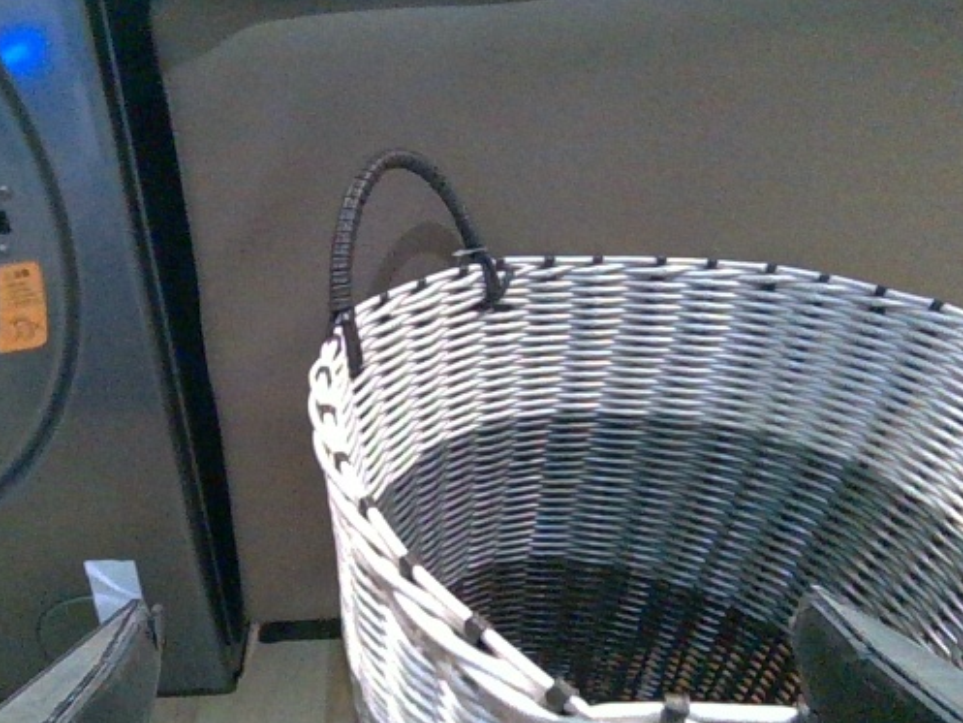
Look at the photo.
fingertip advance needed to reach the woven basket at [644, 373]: 333 mm
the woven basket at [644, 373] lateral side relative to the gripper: Right
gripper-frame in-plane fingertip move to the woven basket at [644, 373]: Right 137 mm / down 122 mm
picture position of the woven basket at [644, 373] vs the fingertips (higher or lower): Higher
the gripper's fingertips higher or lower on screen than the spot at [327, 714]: Higher
